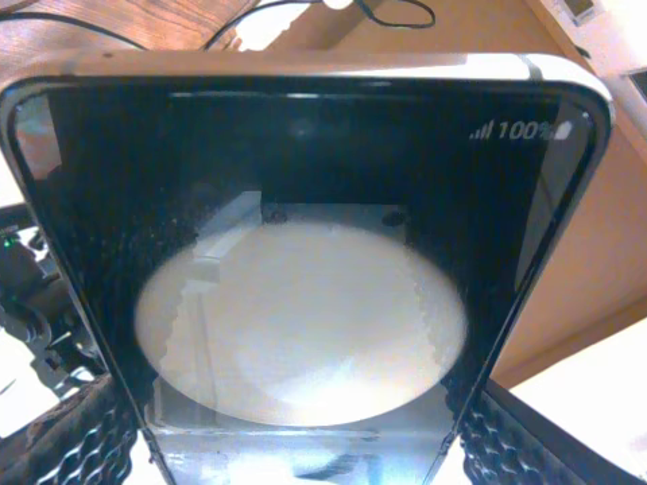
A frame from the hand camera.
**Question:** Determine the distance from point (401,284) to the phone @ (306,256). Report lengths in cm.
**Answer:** Just about 1.6 centimeters.

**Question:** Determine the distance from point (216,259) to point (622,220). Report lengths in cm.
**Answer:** Just about 99.5 centimeters.

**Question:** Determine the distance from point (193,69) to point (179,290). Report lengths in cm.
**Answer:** Just about 3.5 centimeters.

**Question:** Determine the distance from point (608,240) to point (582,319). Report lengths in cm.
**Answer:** Just about 17.0 centimeters.

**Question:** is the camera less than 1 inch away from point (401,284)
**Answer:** No.

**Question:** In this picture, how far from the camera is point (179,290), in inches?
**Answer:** I'd say 2.8 inches.

